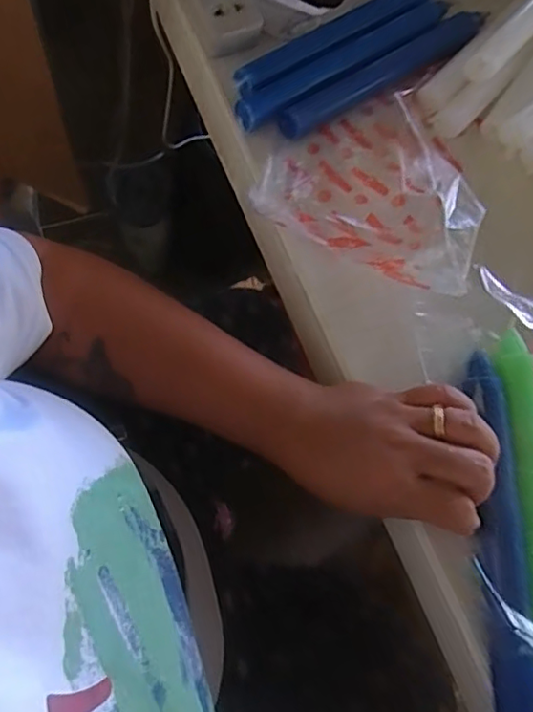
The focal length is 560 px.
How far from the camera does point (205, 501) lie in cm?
49.3

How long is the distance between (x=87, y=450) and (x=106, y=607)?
0.067 metres

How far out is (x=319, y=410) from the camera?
1.174 feet

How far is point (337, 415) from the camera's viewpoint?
0.353 meters

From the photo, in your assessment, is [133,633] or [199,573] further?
[199,573]

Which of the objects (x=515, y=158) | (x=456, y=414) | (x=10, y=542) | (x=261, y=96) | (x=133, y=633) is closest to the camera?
(x=10, y=542)

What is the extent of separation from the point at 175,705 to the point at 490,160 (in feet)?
1.348

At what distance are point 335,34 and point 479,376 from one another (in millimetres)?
278

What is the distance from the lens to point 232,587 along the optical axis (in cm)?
46.3

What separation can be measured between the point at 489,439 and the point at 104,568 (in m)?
0.215

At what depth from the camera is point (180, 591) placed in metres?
0.299

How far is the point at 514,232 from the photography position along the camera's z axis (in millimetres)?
440

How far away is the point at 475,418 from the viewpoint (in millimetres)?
336

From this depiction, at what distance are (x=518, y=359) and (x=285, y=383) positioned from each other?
151mm

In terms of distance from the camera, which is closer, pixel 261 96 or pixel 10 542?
pixel 10 542

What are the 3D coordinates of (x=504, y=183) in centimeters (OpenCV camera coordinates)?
(16.6, -12.9, 44.3)

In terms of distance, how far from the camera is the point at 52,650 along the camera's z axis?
0.210 metres

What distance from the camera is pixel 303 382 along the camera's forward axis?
0.373 m

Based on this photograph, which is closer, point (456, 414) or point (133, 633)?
point (133, 633)

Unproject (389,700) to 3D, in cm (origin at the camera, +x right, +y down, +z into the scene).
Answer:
(9.2, 28.1, 52.0)

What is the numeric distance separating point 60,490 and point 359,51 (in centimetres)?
39.4

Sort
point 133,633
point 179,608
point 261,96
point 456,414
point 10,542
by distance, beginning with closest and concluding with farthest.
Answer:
point 10,542, point 133,633, point 179,608, point 456,414, point 261,96

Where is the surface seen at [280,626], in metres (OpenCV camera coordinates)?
(0.004, 0.233, 0.522)
